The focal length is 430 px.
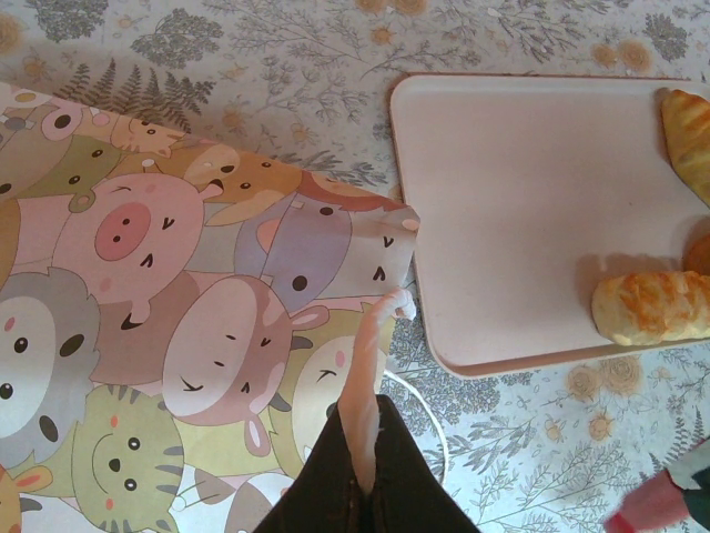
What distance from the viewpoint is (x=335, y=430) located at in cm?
7.3

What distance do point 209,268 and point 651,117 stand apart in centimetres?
49.1

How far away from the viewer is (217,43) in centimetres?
37.3

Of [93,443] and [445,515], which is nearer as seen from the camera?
[445,515]

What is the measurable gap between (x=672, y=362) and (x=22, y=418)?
0.474m

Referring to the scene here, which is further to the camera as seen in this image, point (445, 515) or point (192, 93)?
point (192, 93)

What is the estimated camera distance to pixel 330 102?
1.251 feet

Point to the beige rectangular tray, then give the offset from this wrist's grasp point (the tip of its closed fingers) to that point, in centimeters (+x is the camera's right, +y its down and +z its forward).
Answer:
(510, 189), offset (14.1, -10.3, 30.0)

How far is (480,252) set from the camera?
375 millimetres

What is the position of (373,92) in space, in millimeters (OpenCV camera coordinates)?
(16, -157, 392)

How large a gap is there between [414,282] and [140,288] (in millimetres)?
234

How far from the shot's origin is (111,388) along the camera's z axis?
5.92 inches

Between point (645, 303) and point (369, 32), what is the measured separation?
1.111 feet

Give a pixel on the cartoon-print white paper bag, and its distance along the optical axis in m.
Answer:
(166,300), 0.161 m

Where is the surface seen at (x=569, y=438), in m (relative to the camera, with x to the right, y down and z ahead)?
(0.177, 0.143, 0.355)

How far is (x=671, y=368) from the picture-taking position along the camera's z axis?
39.0 centimetres

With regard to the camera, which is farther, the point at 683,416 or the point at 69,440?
the point at 683,416

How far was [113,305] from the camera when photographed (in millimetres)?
161

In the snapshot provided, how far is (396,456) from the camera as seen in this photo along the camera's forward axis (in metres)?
0.064
